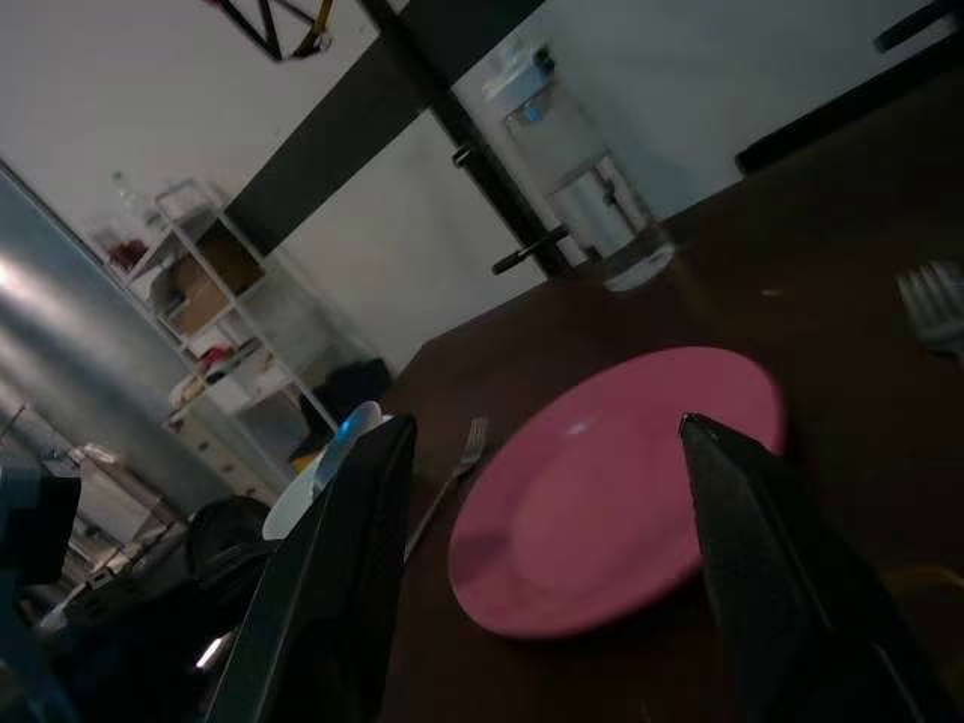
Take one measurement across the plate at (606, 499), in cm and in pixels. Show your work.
True size ≈ 18.8 cm
Endpoints: (460, 604), (771, 382)
Size in the image = sqrt((771 - 460)^2 + (604 - 382)^2) = 382 px
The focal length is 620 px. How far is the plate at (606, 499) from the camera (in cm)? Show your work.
Distance from the camera = focal length * true size / size in the image = 620 * 18.8 / 382 = 30.5 cm
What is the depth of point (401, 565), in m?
0.091
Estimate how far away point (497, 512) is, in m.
0.373
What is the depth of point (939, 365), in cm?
25.4
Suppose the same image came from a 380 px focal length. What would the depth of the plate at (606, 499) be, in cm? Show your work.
Distance from the camera = focal length * true size / size in the image = 380 * 18.8 / 382 = 18.7 cm
